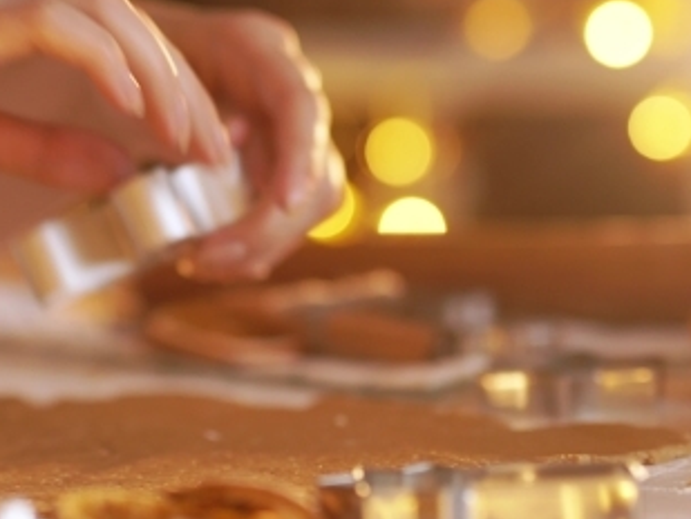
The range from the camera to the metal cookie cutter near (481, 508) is 53.8 cm.
